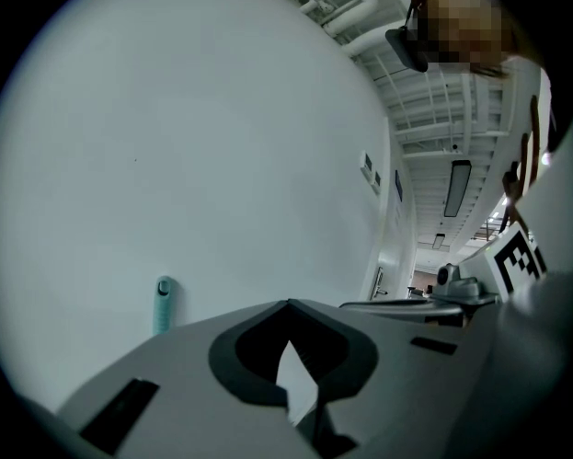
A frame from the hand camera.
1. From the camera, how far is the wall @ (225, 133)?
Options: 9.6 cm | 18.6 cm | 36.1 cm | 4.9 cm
18.6 cm
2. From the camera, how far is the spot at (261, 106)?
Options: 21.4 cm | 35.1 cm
21.4 cm
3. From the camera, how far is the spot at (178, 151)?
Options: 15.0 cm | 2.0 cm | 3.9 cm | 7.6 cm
15.0 cm
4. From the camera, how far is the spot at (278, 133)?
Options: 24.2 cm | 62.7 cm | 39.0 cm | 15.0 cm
24.2 cm
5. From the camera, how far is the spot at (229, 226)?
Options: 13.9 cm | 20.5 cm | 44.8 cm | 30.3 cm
20.5 cm
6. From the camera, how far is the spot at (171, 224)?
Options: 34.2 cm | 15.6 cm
15.6 cm
